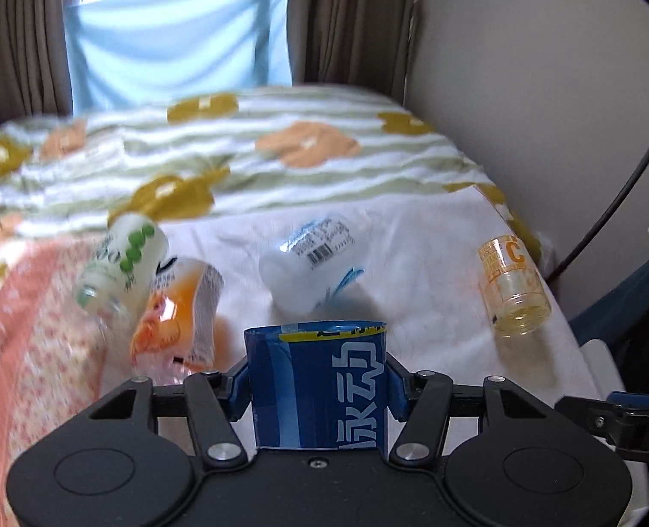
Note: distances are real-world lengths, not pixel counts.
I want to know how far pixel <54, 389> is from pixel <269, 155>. 0.715 m.
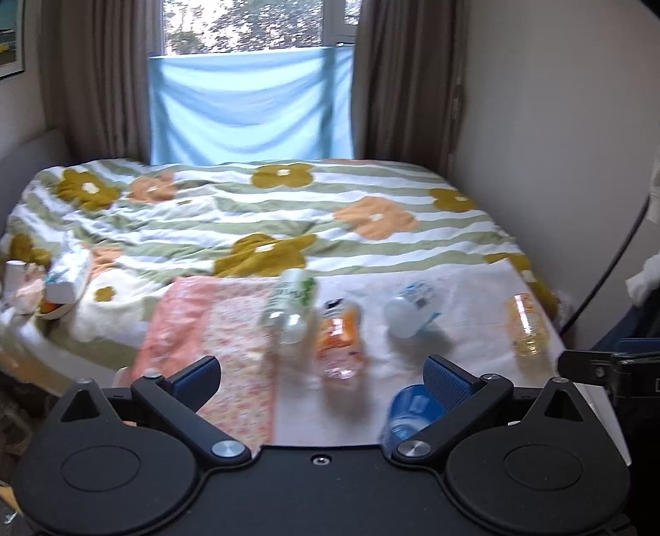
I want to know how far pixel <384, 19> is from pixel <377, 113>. 0.528 m.
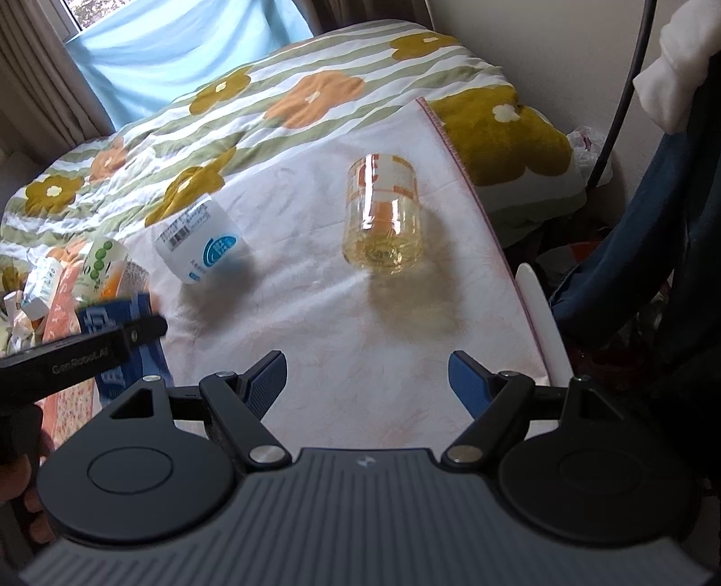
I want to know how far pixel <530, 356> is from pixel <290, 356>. 0.175 m.
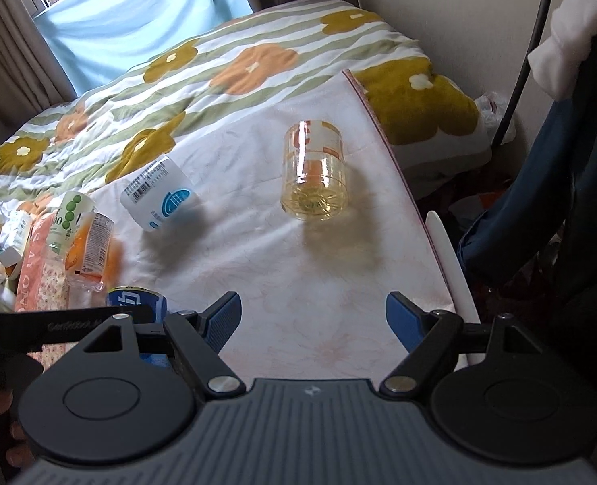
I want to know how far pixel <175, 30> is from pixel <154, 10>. 0.181 m.
